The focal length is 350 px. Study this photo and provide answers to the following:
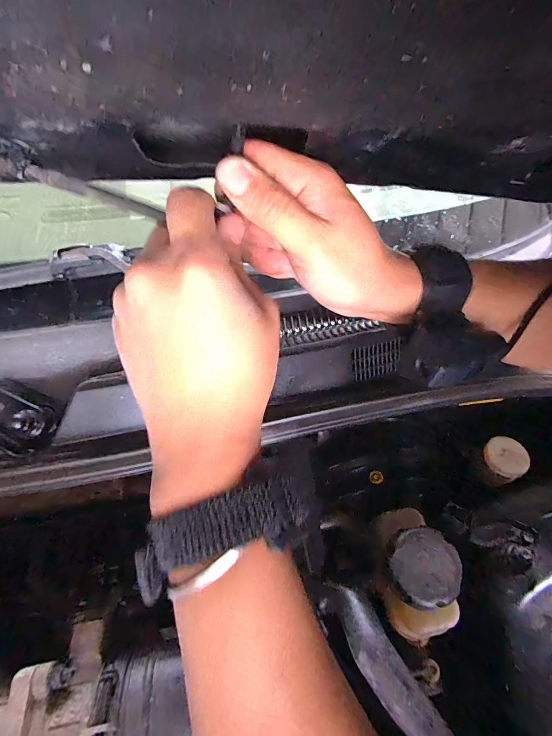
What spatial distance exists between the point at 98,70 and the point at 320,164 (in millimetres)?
102

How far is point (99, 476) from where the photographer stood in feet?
0.976

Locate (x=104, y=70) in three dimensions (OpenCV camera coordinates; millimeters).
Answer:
(-56, -98, 117)

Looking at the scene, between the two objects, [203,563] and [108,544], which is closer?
[203,563]

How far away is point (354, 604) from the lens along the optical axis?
294 millimetres

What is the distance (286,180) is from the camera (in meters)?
0.176

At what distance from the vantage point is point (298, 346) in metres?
0.335

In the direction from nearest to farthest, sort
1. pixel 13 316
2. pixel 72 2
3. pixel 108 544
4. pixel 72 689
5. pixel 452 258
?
pixel 72 2 < pixel 452 258 < pixel 72 689 < pixel 13 316 < pixel 108 544

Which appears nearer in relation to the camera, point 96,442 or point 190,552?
point 190,552

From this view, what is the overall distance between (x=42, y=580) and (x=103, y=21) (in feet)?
1.560

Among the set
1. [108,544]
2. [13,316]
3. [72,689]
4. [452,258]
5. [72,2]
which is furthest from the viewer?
[108,544]

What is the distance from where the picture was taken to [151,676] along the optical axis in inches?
10.52

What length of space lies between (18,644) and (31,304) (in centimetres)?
29.3

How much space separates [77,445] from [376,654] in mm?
291

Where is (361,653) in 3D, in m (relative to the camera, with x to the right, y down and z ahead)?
(0.066, 0.212, 0.266)

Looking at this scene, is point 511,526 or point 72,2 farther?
point 511,526

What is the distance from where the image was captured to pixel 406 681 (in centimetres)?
25.4

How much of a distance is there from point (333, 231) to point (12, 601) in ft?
1.468

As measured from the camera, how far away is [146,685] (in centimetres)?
25.9

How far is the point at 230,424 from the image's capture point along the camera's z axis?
14.8 cm

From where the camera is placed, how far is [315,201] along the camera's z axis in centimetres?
17.5

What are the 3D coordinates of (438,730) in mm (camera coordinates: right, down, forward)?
(111, 243, 238)

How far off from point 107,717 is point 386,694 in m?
0.186
